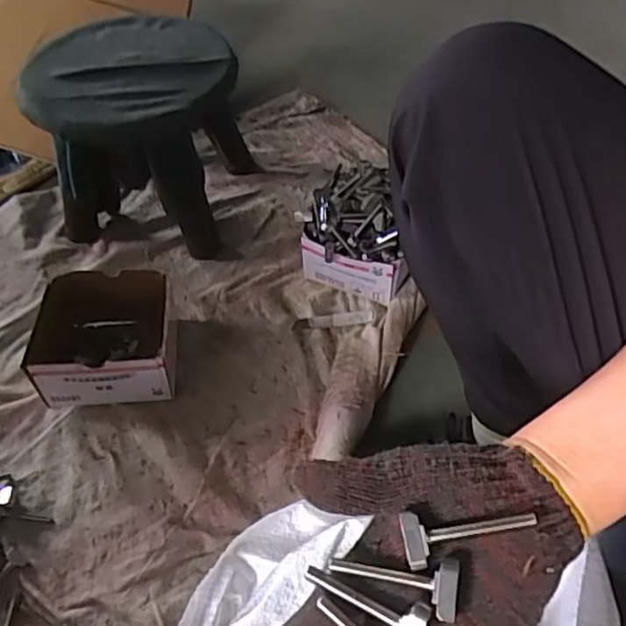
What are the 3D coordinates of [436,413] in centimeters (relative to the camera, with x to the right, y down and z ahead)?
(13.9, 11.4, 69.3)

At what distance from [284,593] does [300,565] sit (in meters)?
0.018

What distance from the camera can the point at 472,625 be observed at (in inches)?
10.92

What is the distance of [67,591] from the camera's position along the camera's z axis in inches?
23.22

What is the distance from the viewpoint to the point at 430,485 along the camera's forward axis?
11.62 inches

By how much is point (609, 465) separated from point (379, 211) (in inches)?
19.35

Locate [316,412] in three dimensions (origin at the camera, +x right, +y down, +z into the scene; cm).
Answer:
(0.5, 11.5, 70.5)

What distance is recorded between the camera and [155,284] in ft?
2.388

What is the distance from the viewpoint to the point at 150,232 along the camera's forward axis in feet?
2.919

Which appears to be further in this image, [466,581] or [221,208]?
[221,208]

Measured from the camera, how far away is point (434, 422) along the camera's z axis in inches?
27.07

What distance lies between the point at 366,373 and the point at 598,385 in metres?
0.407

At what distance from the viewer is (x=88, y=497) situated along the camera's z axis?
0.648m

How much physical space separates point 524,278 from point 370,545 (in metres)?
0.169

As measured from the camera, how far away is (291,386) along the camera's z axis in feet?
2.371

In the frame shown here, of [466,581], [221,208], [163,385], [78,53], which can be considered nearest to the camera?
[466,581]

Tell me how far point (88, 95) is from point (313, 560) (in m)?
0.601

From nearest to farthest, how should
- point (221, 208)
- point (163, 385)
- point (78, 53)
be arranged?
point (163, 385)
point (78, 53)
point (221, 208)

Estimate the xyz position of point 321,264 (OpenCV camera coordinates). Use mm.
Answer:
(11, -62, 774)

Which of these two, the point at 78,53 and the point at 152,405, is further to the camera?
the point at 78,53

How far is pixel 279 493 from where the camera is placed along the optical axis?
640mm

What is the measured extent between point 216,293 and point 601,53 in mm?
937

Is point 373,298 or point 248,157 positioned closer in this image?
point 373,298
